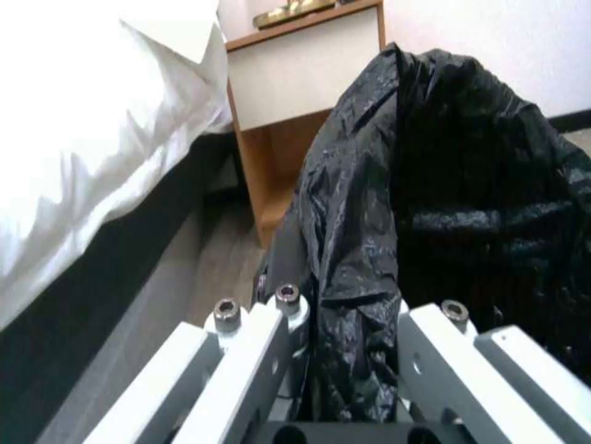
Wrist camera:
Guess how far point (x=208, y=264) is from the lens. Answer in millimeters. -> 892 mm.
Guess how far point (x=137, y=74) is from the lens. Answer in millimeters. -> 437 mm.
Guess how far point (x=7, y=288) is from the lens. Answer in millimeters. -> 250 mm.
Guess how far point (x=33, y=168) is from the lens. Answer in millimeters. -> 277 mm.
